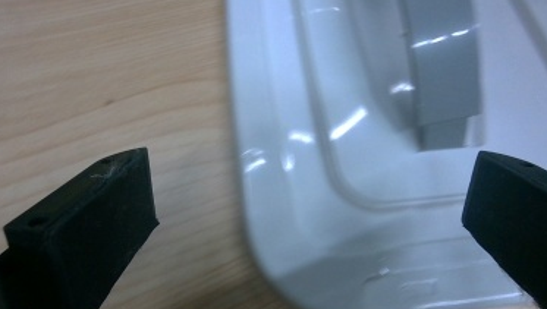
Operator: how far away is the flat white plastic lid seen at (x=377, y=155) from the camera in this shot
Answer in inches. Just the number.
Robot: 5.5
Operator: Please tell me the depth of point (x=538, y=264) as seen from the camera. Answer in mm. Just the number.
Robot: 65
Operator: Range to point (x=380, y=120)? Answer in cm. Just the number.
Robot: 14.6
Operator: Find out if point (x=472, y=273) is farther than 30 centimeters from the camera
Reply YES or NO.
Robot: NO
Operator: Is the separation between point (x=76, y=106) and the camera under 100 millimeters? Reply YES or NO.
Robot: NO
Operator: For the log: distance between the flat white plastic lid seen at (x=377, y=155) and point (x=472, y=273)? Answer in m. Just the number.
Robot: 0.058
